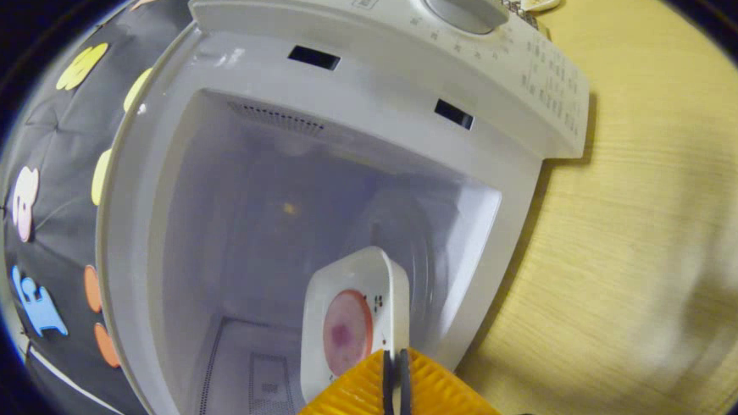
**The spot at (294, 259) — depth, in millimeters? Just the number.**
419

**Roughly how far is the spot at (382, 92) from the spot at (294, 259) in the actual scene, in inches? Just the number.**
14.1

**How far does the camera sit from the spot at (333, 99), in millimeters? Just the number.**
121

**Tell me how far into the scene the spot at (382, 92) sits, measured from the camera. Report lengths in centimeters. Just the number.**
12.7

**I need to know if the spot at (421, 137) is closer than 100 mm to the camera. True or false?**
False

